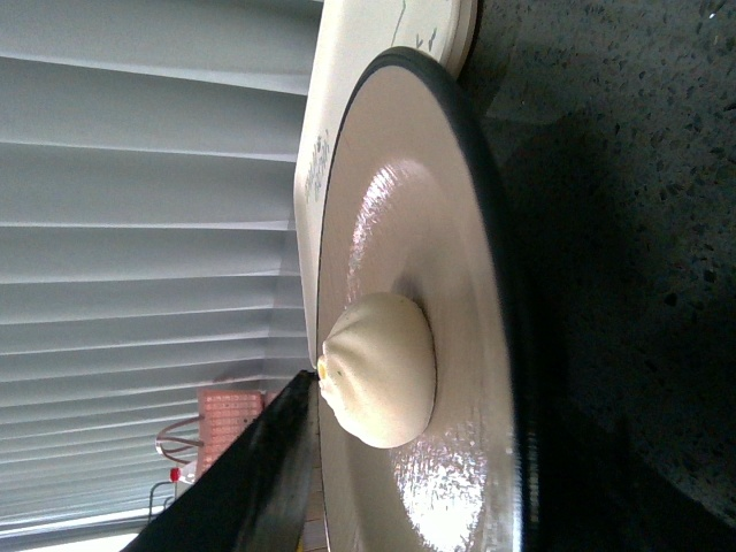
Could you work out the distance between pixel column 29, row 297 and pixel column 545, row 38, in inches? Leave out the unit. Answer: 37.0
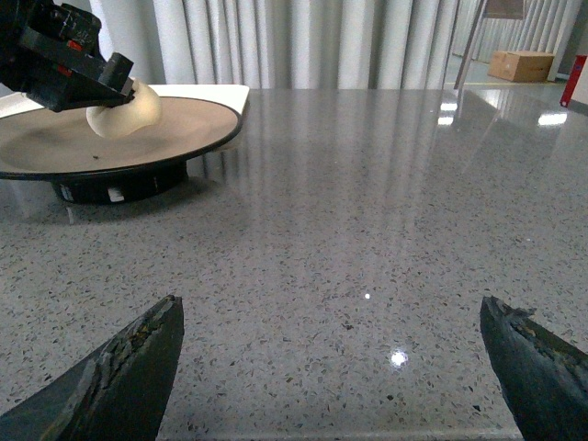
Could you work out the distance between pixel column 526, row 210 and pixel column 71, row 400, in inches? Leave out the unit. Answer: 12.5
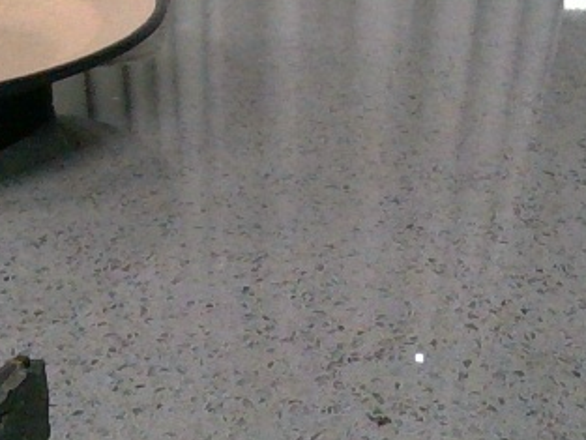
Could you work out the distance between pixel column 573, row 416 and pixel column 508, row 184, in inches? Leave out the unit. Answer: 4.9
